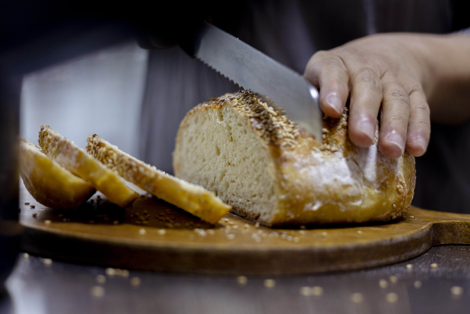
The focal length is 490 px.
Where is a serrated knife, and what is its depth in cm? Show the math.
Pixel: (259, 75)
Opposite edges: (196, 32), (320, 116)
Size in the image = √((320 − 196)² + (116 − 32)²) = 150 px
Real size ≈ 12.0 cm
Depth = focal length × real size ÷ size in the image = 490 × 12.0 ÷ 150 = 39.2 cm
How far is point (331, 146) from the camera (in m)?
0.385
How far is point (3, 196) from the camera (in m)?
0.276
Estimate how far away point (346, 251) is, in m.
0.322
